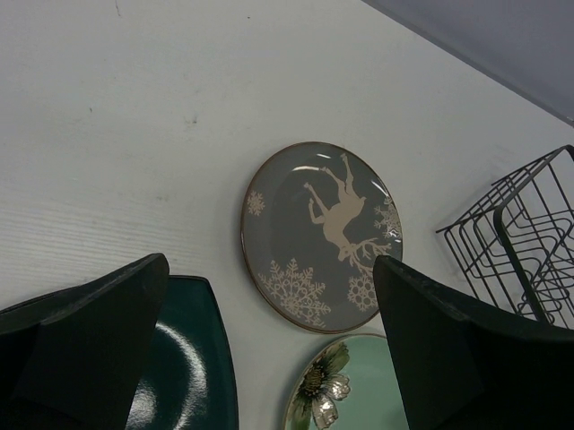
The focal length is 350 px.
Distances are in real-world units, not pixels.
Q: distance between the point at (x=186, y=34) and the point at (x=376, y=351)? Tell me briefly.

41 cm or so.

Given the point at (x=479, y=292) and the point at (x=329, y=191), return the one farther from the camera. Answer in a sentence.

The point at (x=479, y=292) is further.

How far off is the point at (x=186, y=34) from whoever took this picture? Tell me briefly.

Depth: 38 cm.

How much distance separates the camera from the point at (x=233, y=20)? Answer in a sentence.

I'd say 41 cm.

